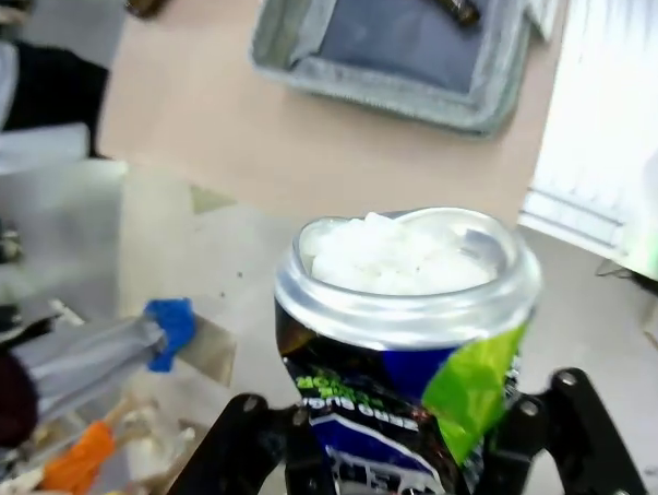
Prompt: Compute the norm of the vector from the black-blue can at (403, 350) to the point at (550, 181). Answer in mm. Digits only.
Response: 441

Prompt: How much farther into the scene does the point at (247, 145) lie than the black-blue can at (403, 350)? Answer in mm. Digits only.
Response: 338

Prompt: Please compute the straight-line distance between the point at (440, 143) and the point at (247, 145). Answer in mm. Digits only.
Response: 205

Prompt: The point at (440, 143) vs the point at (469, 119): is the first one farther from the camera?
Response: yep

